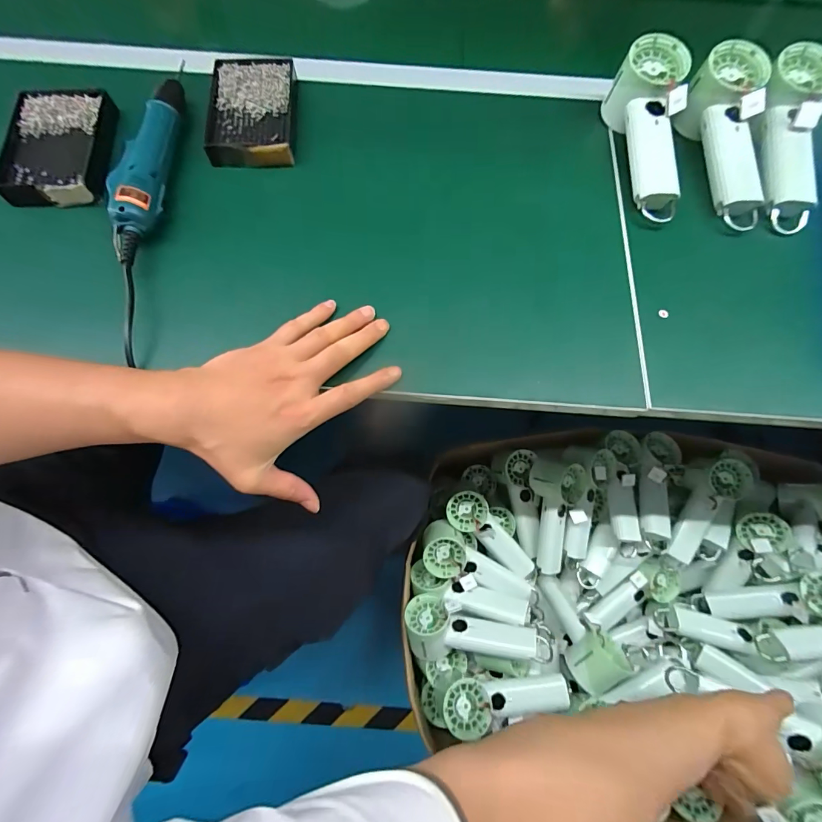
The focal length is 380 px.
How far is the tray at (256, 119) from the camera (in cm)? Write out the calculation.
Edge pixels: (250, 59), (250, 167)
Actual size ≈ 12.1 cm
Size in pixels = 167 - 59 = 108 px
Distance from the camera = focal length · actual size / size in pixels = 380 · 12.1 / 108 = 42.6 cm
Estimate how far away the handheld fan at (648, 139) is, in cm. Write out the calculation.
Edge pixels: (664, 32), (648, 221)
Actual size ≈ 19.9 cm
Size in pixels = √((664 - 648)² + (221 - 32)²) = 190 px
Distance from the camera = focal length · actual size / size in pixels = 380 · 19.9 / 190 = 39.8 cm
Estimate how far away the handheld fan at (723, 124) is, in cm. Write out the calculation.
Edge pixels: (738, 38), (729, 228)
Actual size ≈ 20.2 cm
Size in pixels = √((738 - 729)² + (228 - 38)²) = 190 px
Distance from the camera = focal length · actual size / size in pixels = 380 · 20.2 / 190 = 40.4 cm
